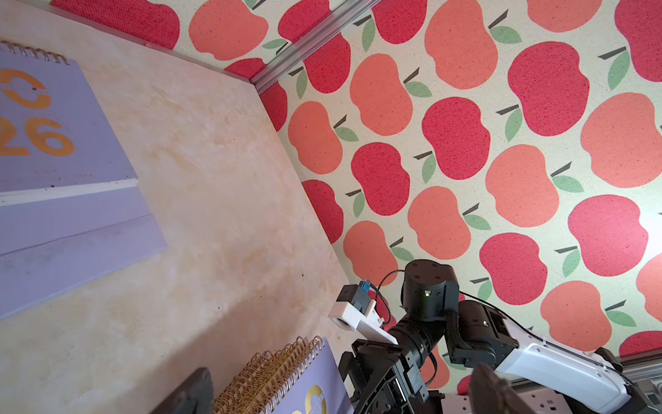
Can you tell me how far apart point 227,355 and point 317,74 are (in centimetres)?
65.8

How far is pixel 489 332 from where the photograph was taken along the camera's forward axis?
13.61 inches

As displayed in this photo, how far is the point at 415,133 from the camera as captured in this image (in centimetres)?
71.7

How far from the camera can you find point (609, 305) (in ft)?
2.17

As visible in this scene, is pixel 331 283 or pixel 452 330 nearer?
pixel 452 330

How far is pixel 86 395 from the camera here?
218 mm

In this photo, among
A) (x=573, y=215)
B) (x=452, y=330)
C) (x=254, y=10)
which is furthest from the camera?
(x=573, y=215)

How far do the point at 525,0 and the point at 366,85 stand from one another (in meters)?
0.37

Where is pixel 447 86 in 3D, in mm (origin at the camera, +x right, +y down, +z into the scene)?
(276, -266, 679)

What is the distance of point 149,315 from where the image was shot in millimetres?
284

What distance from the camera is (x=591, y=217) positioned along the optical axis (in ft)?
2.10

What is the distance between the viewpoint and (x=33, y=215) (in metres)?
0.24

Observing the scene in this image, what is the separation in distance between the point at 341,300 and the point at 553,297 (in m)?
0.66

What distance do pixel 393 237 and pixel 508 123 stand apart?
0.37 m

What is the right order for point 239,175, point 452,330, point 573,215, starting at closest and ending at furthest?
1. point 452,330
2. point 239,175
3. point 573,215

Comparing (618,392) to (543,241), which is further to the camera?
(543,241)

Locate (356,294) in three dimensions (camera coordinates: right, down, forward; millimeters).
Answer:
(31, 99, 337)

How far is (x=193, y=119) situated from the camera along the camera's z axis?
18.58 inches

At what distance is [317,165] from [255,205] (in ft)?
1.04

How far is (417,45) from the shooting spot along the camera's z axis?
2.244 ft

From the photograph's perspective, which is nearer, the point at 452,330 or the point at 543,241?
the point at 452,330

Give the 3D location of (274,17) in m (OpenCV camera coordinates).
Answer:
(-0.119, -0.373, 0.616)

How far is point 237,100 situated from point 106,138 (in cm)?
34.9
